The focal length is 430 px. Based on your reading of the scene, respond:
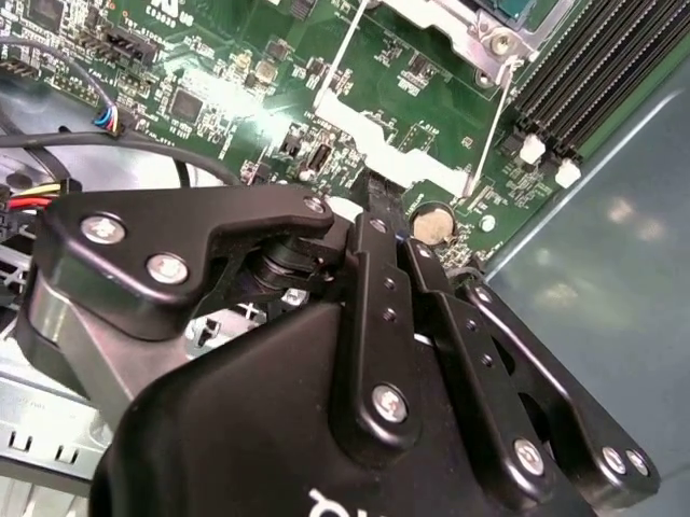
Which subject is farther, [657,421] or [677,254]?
[657,421]

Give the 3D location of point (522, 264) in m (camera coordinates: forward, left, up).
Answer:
(0.204, -0.086, -0.004)

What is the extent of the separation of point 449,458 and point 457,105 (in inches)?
5.79

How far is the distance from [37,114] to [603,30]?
0.793 feet

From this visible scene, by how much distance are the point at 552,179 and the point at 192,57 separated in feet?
0.54

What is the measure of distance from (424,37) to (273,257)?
0.11 meters

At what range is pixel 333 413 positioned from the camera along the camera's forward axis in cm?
6.8

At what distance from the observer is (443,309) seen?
0.338 ft

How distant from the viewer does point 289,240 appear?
0.11m

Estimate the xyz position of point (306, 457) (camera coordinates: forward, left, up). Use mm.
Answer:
(60, 5, -28)

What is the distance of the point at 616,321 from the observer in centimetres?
17.8

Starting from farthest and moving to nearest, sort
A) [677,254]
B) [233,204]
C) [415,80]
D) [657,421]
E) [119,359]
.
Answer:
[657,421]
[415,80]
[677,254]
[233,204]
[119,359]

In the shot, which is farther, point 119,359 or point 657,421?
point 657,421

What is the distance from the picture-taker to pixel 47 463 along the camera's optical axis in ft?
0.61

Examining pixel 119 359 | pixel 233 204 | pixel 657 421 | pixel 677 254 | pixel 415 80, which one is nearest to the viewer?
pixel 119 359

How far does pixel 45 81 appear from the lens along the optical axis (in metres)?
0.17

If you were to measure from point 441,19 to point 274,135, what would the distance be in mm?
80

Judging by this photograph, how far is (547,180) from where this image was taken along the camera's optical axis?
0.645 feet

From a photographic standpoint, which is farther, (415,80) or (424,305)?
(415,80)

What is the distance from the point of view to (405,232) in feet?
0.46

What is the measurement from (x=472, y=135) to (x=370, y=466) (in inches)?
6.17

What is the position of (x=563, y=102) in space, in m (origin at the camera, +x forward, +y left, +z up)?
(0.173, -0.090, 0.063)

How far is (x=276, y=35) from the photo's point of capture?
16.4 centimetres
